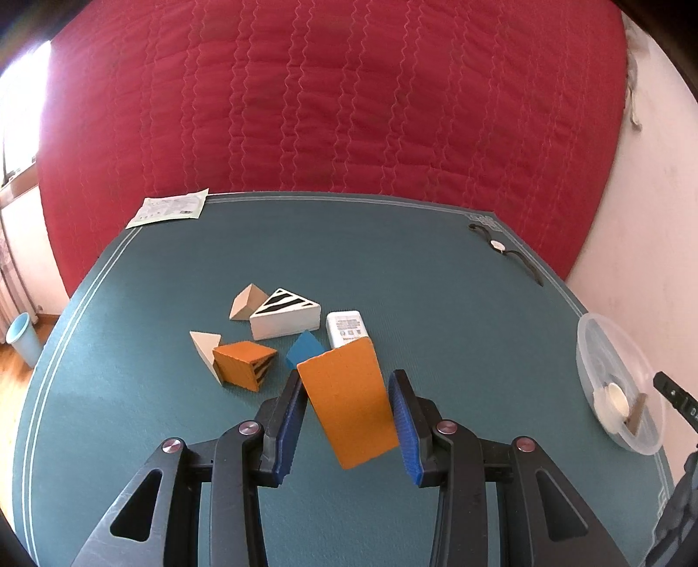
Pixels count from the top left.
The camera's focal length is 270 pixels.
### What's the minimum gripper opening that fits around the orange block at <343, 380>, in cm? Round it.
3 cm

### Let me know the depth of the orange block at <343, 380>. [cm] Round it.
10 cm

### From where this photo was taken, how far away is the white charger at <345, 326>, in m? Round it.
0.22 m

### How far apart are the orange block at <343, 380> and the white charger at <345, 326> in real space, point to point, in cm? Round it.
12 cm

